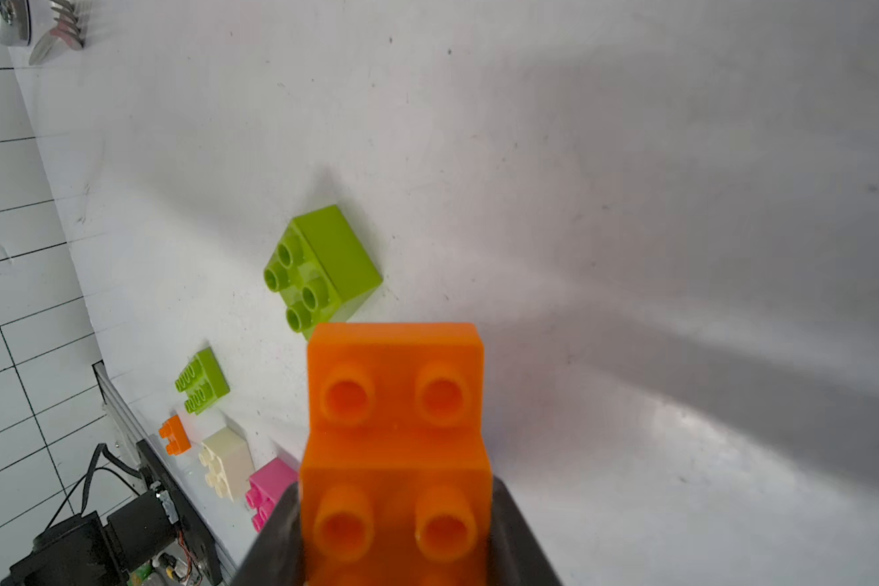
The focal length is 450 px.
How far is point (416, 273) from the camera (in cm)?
14.0
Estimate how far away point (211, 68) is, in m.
0.196
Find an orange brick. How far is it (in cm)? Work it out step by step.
Location: (397, 406)
Edges: (299, 486), (492, 486)
Size in pixels = 492 − 299 = 193 px
Actual size ≈ 3.3 cm
Distance from the camera = focal length × actual size ÷ size in pixels = 450 × 3.3 ÷ 193 = 7.7 cm
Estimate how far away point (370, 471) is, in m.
0.077
